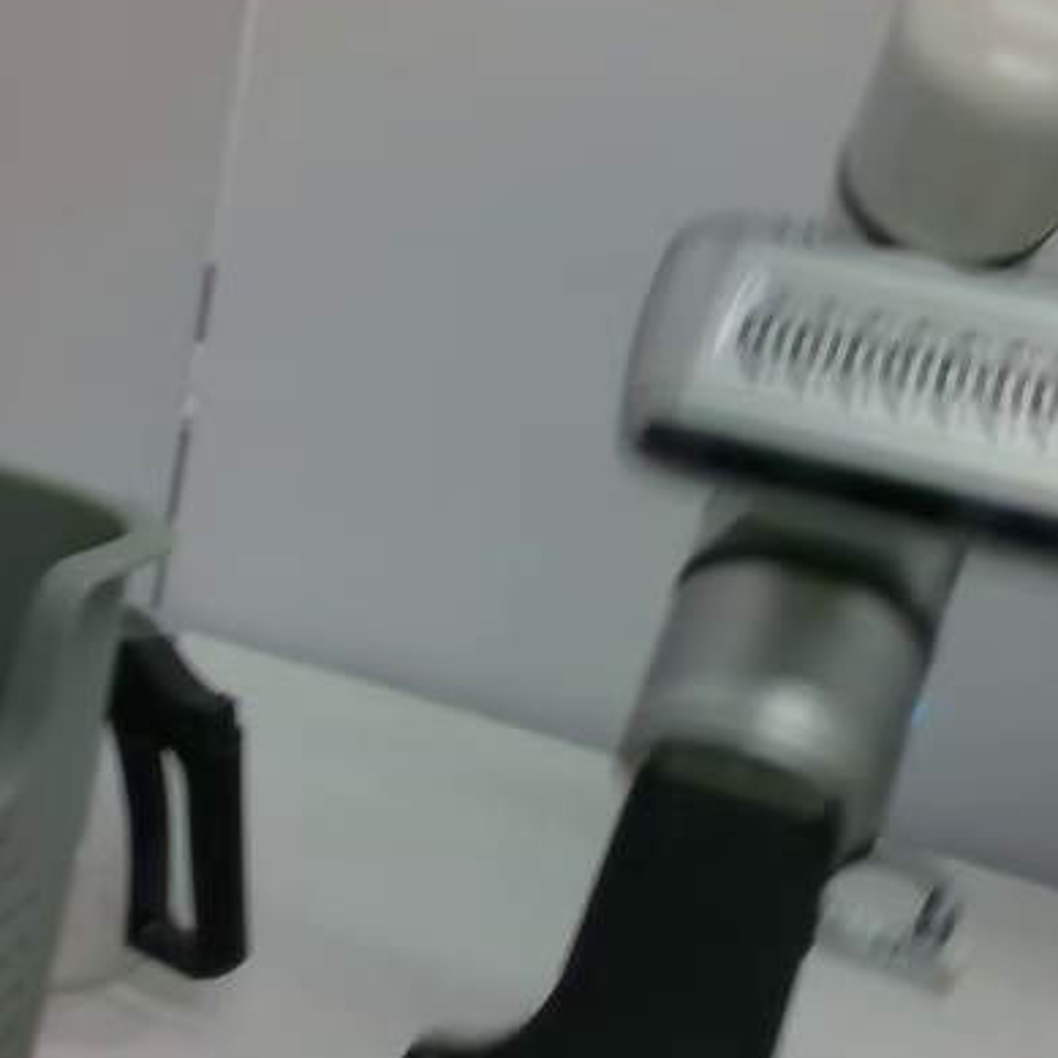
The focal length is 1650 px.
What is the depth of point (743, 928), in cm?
33.7
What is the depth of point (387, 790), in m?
0.788
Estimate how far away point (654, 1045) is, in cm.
33.9
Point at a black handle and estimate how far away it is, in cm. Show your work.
Location: (164, 711)
Edges: (172, 644), (182, 973)
Apparent size = sqrt((182 - 172)**2 + (973 - 644)**2) = 329 px
Real size ~ 10.6 cm
Depth = focal length * real size / apparent size = 1650 * 10.6 / 329 = 53.2 cm
